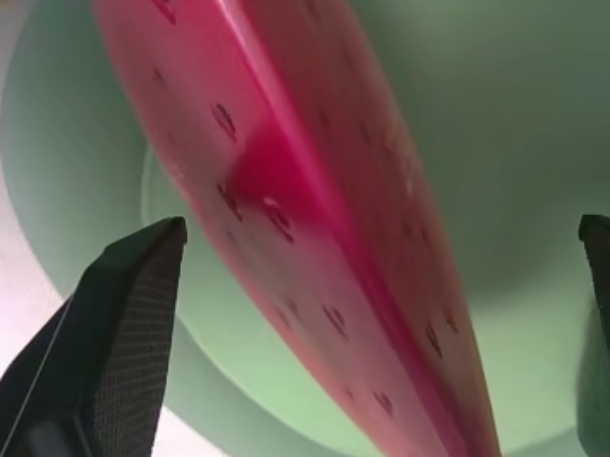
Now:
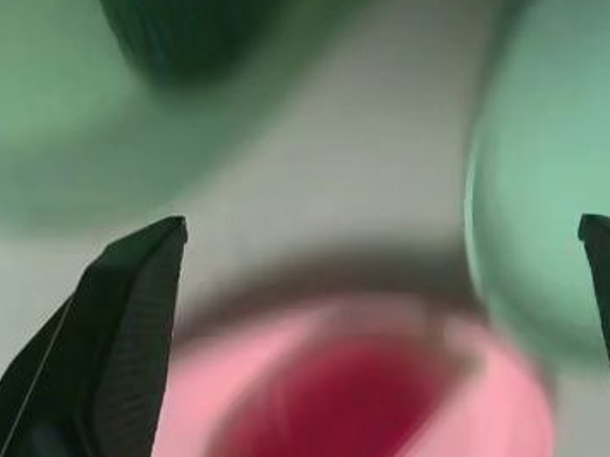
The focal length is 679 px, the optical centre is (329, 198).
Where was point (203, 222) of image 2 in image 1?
out of view
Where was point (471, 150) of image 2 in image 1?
out of view
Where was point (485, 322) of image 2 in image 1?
out of view
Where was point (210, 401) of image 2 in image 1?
out of view
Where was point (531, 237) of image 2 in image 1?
out of view
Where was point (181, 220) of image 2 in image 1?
on the gripper
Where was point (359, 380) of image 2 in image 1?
out of view
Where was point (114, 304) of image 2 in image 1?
on the gripper
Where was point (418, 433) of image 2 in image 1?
out of view
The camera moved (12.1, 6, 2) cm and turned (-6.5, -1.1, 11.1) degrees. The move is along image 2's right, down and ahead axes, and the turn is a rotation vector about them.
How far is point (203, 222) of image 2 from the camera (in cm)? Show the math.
Match in image 1: out of view, so can't triangulate
Depth by eye ≈ 19.9 cm
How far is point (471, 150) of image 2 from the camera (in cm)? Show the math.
Match in image 1: out of view, so can't triangulate
Depth by eye ≈ 21.0 cm
